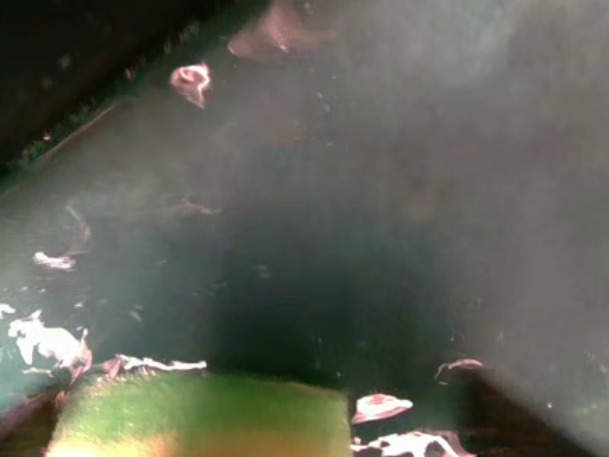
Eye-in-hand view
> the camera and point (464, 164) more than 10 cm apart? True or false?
false
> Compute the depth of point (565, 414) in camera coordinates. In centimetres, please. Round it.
10
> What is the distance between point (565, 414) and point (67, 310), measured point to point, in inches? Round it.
4
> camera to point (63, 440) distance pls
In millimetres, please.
78
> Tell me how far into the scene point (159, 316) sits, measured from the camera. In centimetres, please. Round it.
9
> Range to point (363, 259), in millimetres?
90
